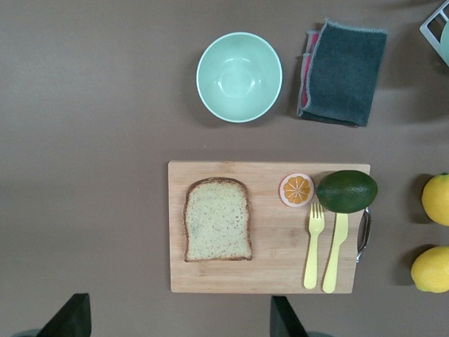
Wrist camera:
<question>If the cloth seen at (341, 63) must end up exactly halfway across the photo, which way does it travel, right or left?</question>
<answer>left</answer>
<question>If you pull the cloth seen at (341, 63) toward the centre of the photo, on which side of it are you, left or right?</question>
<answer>left</answer>
